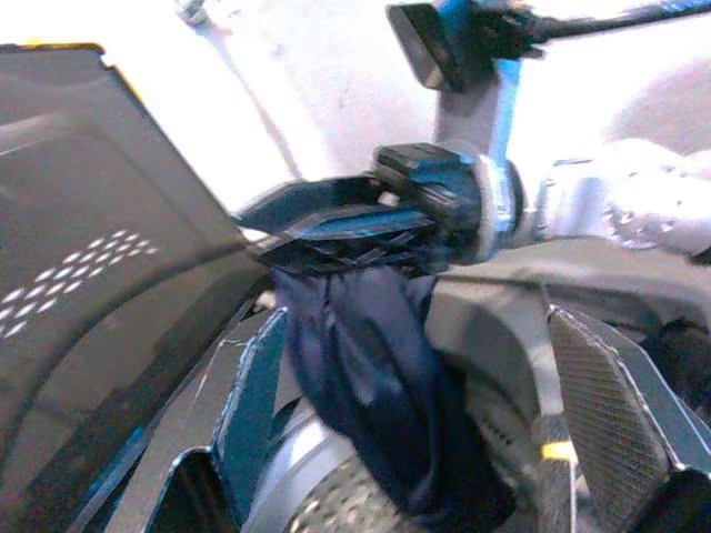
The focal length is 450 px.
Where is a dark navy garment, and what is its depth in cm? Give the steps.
Pixel: (378, 389)
Opposite edges: (324, 423), (455, 376)
Apparent size = sqrt((455 - 324)^2 + (423 - 376)^2) = 139 px
Physical size: about 13.6 cm
Distance from the camera = focal length * physical size / apparent size = 450 * 13.6 / 139 = 44.0 cm
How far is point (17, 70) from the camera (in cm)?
33.1
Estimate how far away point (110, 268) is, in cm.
35.5
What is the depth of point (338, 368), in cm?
41.2
